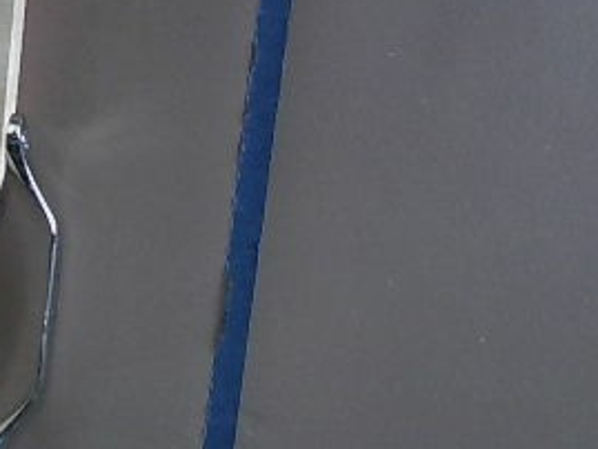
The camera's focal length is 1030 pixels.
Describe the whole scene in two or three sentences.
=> A plain grey surface fills most of the view, with a straight blue strip running across it from top to bottom at a slight slant. At the left edge, a thin, bent, shiny metal piece like a wire handle is attached to a pale-edged object that is mostly out of view.
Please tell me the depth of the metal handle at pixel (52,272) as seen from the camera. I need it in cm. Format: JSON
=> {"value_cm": 32.3}
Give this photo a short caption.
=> Blue strip on a grey surface beside a bent metal wire
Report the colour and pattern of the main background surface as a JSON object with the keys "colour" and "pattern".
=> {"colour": "grey", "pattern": "plain"}
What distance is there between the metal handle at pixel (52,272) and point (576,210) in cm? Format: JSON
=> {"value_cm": 16.7}
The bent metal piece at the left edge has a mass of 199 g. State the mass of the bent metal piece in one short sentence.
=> The bent metal piece has a mass of 199 g.
